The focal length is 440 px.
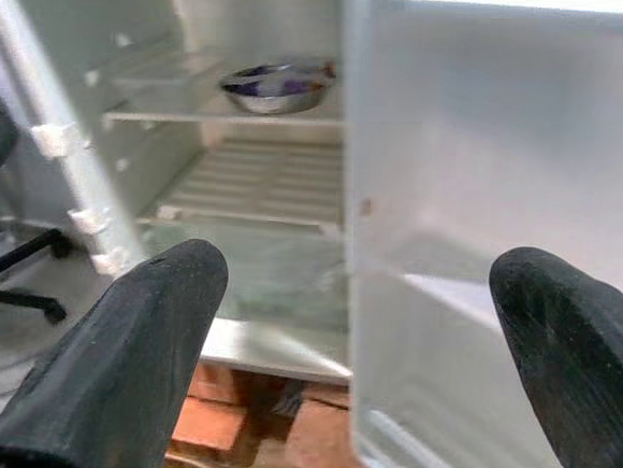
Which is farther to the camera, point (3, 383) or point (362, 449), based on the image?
point (3, 383)

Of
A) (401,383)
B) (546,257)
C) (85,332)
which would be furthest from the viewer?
(401,383)

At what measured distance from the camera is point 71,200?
22.99 inches

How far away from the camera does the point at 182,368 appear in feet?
0.26

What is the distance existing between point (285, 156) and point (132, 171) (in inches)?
10.32

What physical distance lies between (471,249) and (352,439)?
315 millimetres

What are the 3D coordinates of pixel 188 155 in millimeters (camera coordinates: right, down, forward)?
(-230, -146, 819)

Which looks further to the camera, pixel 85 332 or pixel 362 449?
pixel 362 449

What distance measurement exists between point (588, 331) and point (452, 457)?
0.43 metres

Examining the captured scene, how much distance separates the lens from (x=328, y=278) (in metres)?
0.69

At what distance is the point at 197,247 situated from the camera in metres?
0.10

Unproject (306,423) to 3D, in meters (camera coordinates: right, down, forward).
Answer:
(-0.008, 0.305, 0.700)

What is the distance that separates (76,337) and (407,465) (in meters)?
0.50

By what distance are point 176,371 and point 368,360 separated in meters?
0.39

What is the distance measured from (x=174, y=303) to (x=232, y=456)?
844 mm

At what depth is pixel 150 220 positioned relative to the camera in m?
0.69

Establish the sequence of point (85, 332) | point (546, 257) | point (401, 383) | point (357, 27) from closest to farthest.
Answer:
point (85, 332), point (546, 257), point (357, 27), point (401, 383)

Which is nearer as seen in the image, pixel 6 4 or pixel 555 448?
pixel 555 448

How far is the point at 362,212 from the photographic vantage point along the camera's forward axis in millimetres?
336

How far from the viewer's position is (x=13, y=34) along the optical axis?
18.34 inches

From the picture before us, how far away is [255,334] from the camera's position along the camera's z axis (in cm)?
77.5

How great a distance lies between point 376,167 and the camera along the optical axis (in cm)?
31.1

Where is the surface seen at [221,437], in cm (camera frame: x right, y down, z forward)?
(-16.8, 38.0, 81.5)
